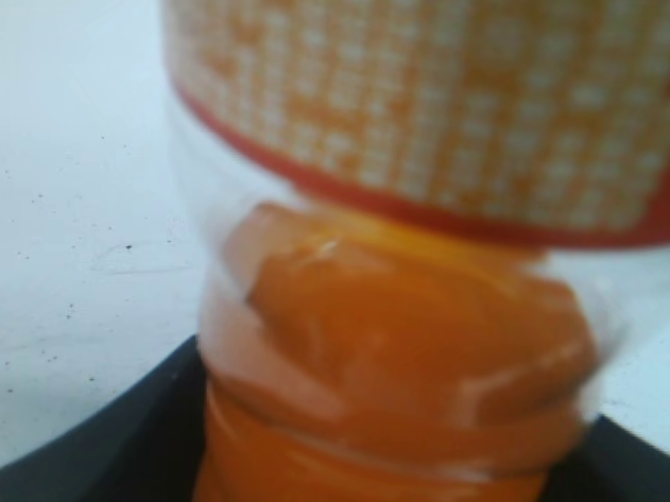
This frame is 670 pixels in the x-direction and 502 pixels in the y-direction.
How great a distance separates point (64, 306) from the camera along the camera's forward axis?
13.6 centimetres

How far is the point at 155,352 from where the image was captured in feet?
0.424

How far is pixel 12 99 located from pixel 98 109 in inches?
1.35

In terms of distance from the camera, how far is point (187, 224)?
0.167m

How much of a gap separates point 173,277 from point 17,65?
153mm

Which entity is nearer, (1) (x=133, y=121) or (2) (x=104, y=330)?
(2) (x=104, y=330)

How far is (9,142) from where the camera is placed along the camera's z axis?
18.9 cm

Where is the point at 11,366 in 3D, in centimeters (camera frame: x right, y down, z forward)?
(-7.4, 2.6, 12.2)

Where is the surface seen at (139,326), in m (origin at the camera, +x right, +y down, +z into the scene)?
(-0.050, 0.019, 0.134)

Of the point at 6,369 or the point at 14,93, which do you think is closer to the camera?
the point at 6,369

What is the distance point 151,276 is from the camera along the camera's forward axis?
0.147 metres

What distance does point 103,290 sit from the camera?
14.2 centimetres

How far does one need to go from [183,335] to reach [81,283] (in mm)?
34

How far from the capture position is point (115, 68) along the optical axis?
23.8 centimetres

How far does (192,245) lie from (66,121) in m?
0.090

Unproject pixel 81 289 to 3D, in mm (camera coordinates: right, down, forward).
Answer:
(-68, 10, 141)

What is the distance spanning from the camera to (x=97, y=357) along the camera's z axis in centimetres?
12.6

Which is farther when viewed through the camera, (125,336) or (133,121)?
(133,121)

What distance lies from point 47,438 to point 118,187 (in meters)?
0.090

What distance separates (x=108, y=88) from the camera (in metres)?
0.225

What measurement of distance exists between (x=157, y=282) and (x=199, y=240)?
0.068ft
